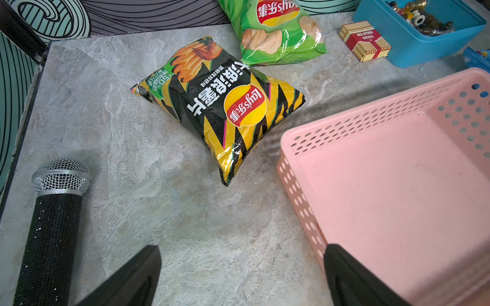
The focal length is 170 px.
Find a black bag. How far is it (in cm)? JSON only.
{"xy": [225, 111], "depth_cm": 22.1}
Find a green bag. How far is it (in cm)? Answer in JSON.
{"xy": [276, 31], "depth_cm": 29.1}
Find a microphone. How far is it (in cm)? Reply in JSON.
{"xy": [57, 212], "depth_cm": 18.3}
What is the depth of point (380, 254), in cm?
22.1
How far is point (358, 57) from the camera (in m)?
0.367
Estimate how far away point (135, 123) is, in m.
0.280
